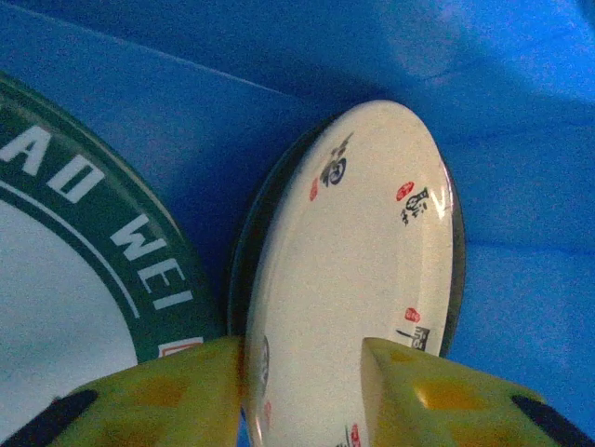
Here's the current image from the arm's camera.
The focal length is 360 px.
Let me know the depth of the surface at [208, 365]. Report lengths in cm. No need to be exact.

7

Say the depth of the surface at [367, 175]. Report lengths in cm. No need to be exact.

15

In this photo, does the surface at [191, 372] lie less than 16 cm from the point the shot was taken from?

yes

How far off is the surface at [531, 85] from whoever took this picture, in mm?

125

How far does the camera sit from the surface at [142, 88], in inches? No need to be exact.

4

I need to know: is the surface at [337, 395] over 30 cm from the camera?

no

